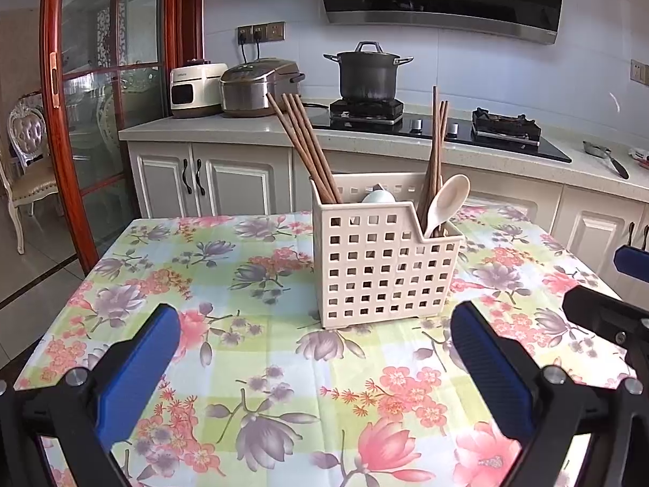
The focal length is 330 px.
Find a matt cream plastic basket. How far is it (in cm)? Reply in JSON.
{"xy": [384, 268], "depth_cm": 31.6}
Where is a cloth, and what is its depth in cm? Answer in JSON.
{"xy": [264, 375], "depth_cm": 28.5}
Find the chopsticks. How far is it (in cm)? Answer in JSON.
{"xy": [304, 149], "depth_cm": 34.2}
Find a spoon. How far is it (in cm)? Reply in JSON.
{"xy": [446, 201], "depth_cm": 33.7}
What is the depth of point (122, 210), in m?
1.426
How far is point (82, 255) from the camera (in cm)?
117.5
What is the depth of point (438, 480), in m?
0.178
